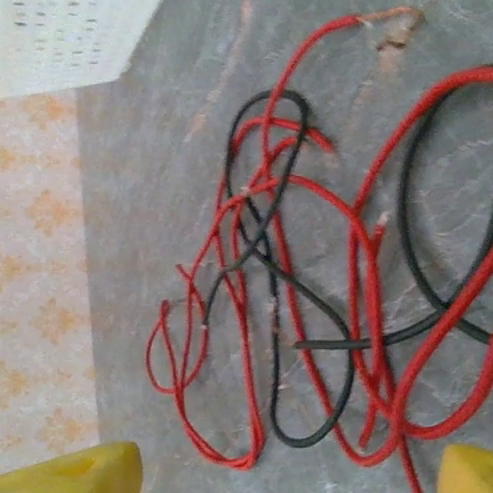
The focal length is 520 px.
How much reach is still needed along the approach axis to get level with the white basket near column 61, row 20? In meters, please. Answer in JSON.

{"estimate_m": 0.27}

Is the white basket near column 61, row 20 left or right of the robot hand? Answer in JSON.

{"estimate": "left"}

